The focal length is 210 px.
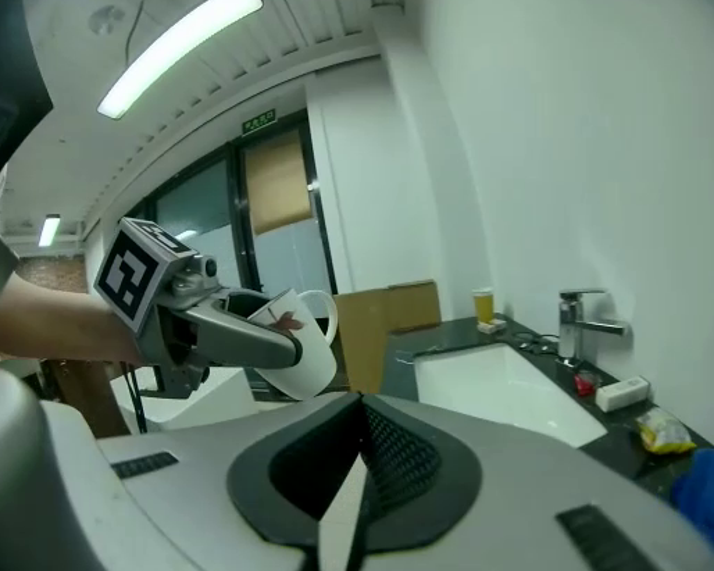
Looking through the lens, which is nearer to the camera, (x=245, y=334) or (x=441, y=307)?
(x=245, y=334)

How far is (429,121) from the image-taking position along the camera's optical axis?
802 mm

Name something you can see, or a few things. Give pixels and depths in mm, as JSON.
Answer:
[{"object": "cup", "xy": [304, 374], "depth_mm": 159}]

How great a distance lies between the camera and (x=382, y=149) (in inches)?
46.73

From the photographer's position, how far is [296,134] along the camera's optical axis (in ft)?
5.28

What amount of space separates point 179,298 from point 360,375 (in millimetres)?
1272

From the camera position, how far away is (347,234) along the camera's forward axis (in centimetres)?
128.3

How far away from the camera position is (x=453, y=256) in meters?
0.84

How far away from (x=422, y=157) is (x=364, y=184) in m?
0.48

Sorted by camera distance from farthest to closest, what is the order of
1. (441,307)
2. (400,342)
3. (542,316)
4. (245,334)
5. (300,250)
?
(300,250) > (441,307) > (400,342) > (542,316) > (245,334)

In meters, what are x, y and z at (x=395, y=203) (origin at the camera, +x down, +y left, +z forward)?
(-0.497, -0.228, 1.210)

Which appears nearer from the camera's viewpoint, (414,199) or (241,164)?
(414,199)

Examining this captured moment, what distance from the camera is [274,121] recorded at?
4.455 ft

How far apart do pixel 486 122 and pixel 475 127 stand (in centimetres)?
9.1

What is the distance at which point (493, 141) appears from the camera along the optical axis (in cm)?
54.8

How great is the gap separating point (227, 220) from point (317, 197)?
0.98 m

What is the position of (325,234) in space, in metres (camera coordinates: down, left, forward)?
(-0.413, 0.252, 1.655)

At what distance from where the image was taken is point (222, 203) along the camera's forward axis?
1.84 meters
